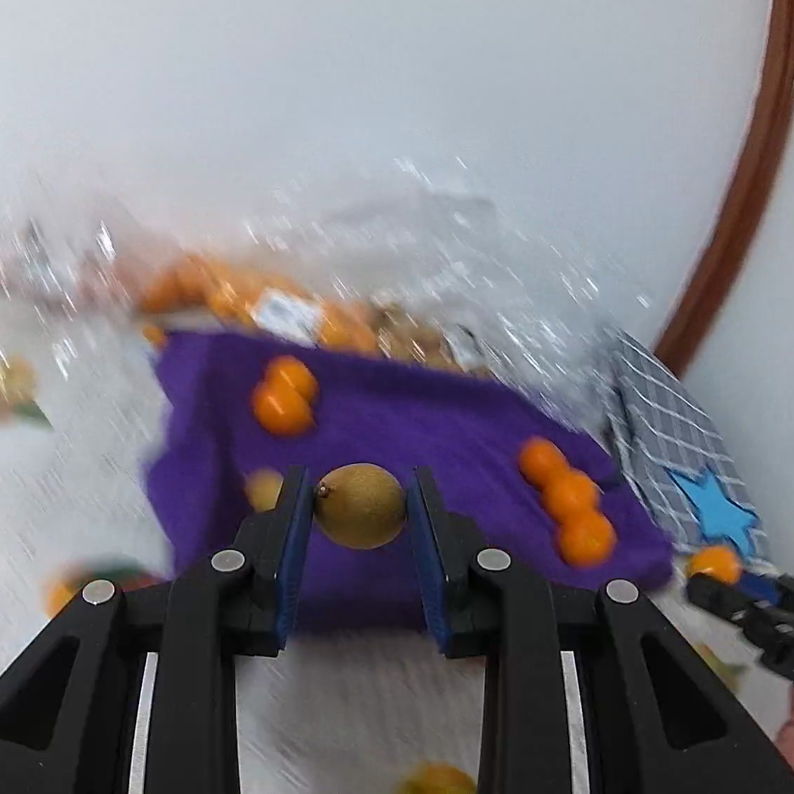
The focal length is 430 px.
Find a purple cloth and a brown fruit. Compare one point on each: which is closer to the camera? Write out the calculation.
Purple cloth: at (422, 435), depth ~ 33.4 cm
Brown fruit: at (361, 505), depth ~ 11.2 cm
Comparison: 11.2 < 33.4
Closer: brown fruit
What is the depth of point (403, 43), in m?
0.359
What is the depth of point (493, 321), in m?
0.418
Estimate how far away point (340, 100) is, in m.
0.387
